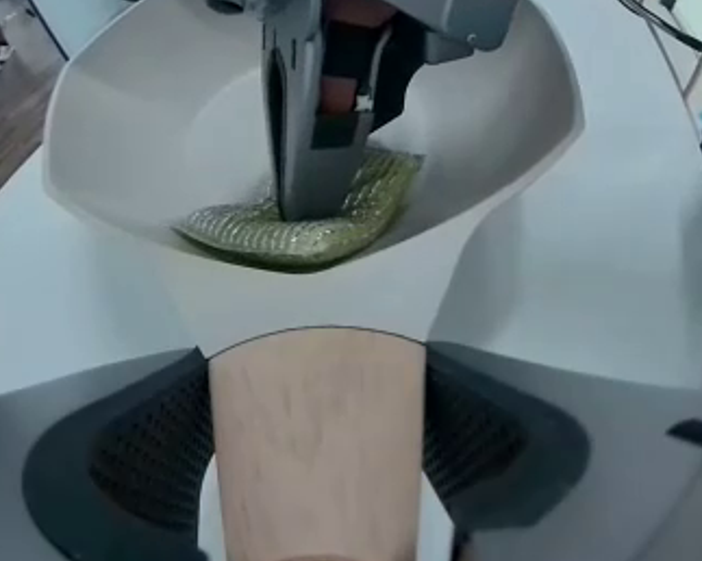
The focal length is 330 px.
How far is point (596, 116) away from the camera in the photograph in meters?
0.239

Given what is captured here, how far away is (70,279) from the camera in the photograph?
197 mm

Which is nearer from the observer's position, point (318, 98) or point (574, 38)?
point (318, 98)

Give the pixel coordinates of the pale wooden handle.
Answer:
[318,385]

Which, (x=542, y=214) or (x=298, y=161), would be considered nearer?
(x=298, y=161)

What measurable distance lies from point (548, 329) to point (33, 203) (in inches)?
16.41

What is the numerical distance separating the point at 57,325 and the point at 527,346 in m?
0.301

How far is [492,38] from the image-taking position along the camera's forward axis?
119mm

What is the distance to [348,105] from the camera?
0.120 meters

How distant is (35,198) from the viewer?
218 mm

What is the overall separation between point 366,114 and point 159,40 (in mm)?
224

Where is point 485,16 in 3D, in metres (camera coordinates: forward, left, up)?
(0.107, -0.063, 0.107)

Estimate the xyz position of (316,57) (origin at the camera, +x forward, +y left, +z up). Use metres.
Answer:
(0.098, 0.011, 0.078)

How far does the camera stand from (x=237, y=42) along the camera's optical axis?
0.242 meters

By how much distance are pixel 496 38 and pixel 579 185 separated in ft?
0.475

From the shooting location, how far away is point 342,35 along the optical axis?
98 millimetres

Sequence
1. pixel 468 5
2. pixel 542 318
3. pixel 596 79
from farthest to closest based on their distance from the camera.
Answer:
pixel 596 79
pixel 542 318
pixel 468 5

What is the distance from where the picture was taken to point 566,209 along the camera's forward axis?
0.210 metres
